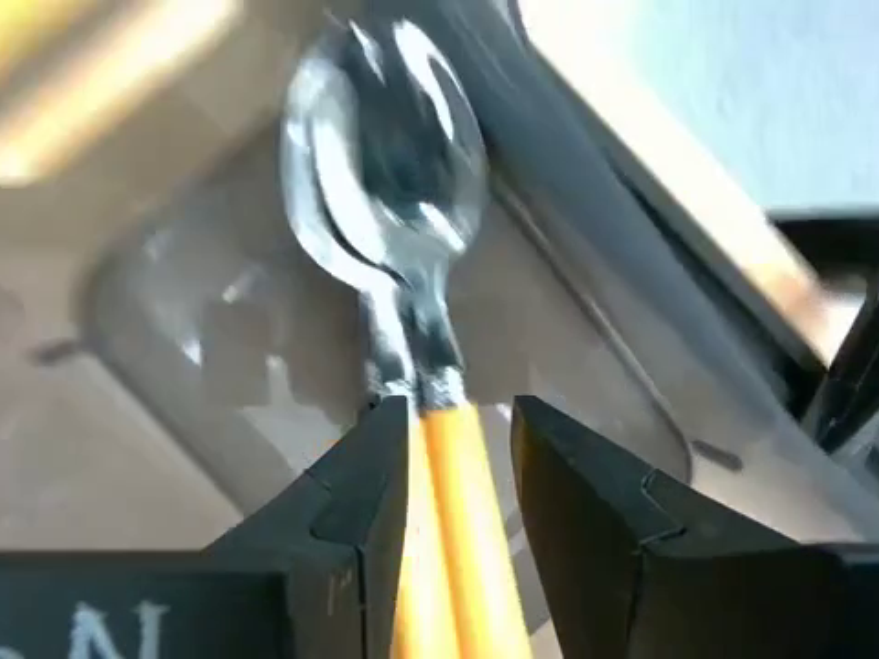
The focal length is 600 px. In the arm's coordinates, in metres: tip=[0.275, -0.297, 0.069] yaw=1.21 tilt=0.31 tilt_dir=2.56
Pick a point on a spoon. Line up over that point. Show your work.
Spoon: at (387, 136)
Going straight down, the gripper lands at: (448, 391)
Gap right in the picture ~ -0.015 m
Gap up in the picture ~ 0.060 m
Picture right, in the arm's axes = (cos(yaw), sin(yaw)) = (cos(1.21), sin(1.21)) = (0.353, 0.936)
Picture up, in the arm's axes = (-sin(yaw), cos(yaw)) = (-0.936, 0.353)
Move = gap right * picture right + gap up * picture up = -0.015 * (0.353, 0.936) + 0.060 * (-0.936, 0.353) = (-0.061, 0.007) m
Goal = tip + move = (0.275, -0.297) + (-0.061, 0.007) = (0.214, -0.290) m
Length of the move = sqrt((-0.061)**2 + 0.007**2) = 0.061 m
Lined up to begin with (within 0.02 m)? 0.061 >= 0.02, so no
